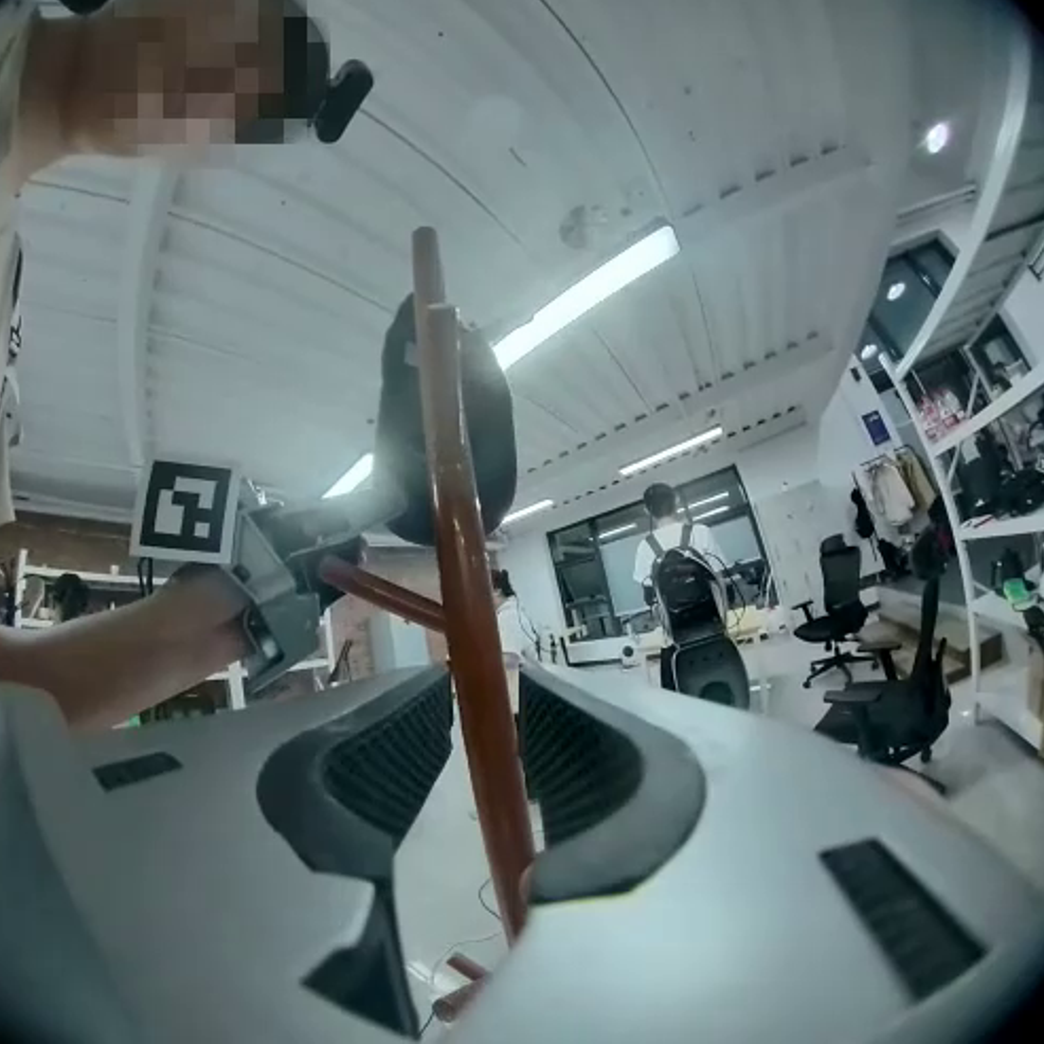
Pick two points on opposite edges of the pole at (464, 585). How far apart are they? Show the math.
Real size ≈ 3.1 cm
Endpoints: (440, 589), (491, 582)
Apparent size = √((491 - 440)² + (589 - 582)²) = 51 px
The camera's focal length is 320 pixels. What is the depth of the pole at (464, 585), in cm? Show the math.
Distance = focal length × real size / apparent size = 320 × 3.1 / 51 = 19.5 cm
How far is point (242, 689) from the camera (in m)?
2.27
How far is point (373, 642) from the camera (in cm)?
395.9
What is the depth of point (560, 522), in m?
5.42
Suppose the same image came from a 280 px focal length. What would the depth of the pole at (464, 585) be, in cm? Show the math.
Distance = focal length × real size / apparent size = 280 × 3.1 / 51 = 17.0 cm
